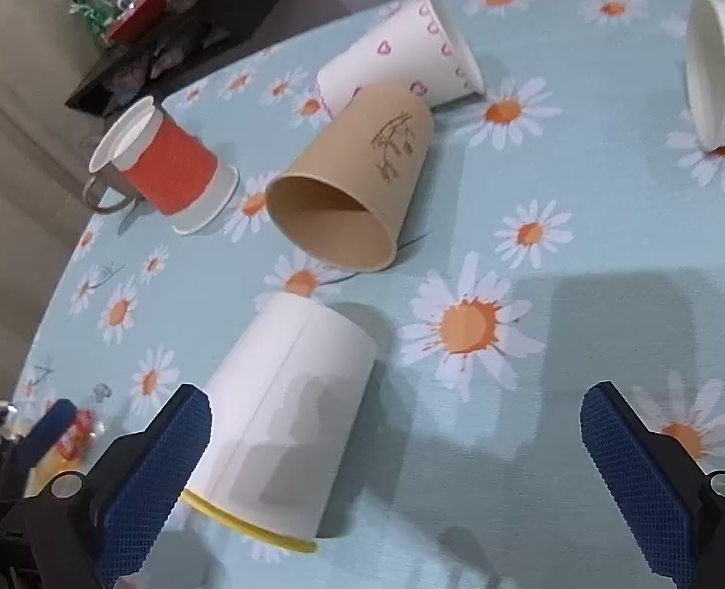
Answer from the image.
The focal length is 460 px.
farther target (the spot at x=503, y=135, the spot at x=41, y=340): The spot at x=41, y=340.
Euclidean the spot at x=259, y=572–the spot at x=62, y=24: 55 inches.
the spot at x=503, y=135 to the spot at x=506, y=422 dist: 6 inches.
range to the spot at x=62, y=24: 37 inches.
